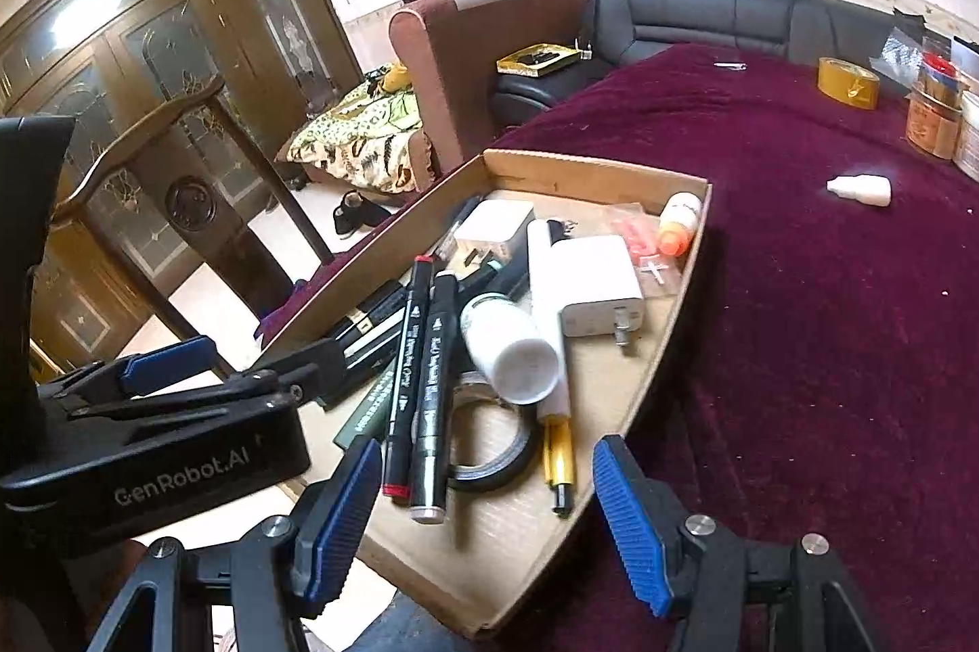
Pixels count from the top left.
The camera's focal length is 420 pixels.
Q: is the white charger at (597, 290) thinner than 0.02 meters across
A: no
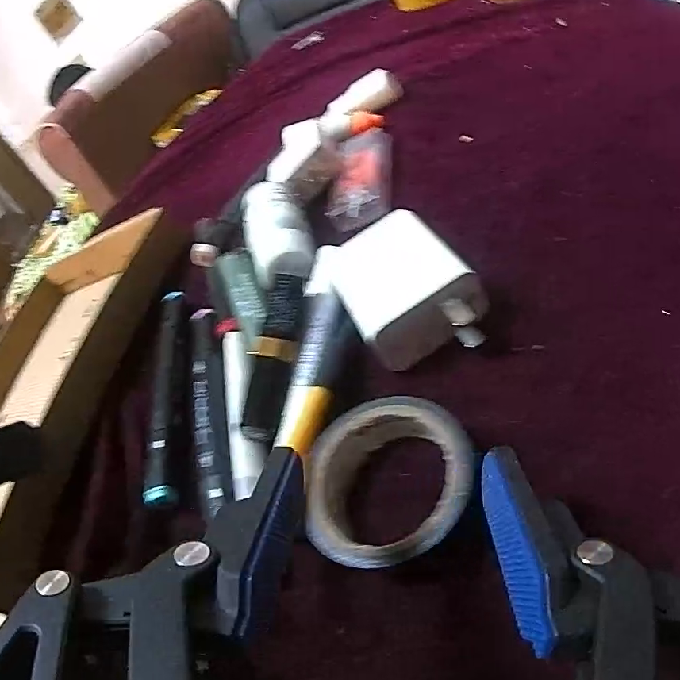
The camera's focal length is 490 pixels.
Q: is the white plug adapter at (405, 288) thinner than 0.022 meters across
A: no
